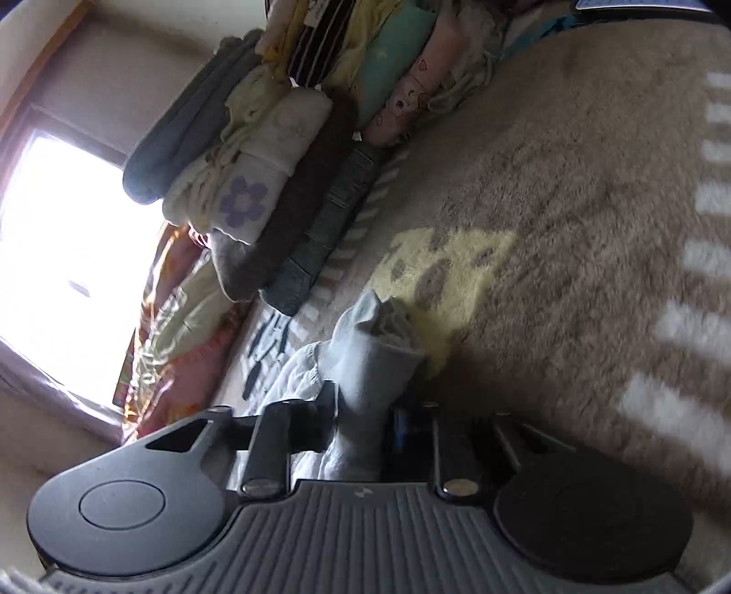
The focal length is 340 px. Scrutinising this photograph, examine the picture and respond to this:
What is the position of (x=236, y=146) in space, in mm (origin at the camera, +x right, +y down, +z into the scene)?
(-133, -173, 314)

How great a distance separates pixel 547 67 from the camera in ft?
0.508

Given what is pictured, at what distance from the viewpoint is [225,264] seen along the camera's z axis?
0.388 m

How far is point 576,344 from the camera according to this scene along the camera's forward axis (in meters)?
0.087

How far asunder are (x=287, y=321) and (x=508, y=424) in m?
0.355

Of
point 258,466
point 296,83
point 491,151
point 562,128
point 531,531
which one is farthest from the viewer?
point 296,83

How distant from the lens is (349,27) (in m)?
0.250

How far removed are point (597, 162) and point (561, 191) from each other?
0.070 ft

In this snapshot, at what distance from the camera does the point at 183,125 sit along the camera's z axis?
0.285 m

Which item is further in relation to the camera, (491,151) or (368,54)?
(368,54)

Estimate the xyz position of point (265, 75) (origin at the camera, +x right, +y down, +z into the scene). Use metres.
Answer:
(-0.104, -0.252, 0.293)

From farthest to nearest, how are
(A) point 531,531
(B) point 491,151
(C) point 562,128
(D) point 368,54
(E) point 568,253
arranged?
(D) point 368,54, (B) point 491,151, (C) point 562,128, (E) point 568,253, (A) point 531,531

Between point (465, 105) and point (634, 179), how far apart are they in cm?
20.3

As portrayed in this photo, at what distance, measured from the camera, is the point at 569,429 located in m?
0.077

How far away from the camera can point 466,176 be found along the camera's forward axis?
0.190 metres

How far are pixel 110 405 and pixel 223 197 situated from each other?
1887mm

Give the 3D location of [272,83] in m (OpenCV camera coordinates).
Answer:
(-0.097, -0.245, 0.301)

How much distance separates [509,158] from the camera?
158 millimetres

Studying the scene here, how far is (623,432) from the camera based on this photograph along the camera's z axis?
6.2cm

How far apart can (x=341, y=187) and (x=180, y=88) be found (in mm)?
1751

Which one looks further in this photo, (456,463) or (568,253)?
(568,253)

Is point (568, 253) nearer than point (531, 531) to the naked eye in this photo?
No

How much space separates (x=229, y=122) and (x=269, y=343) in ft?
0.924
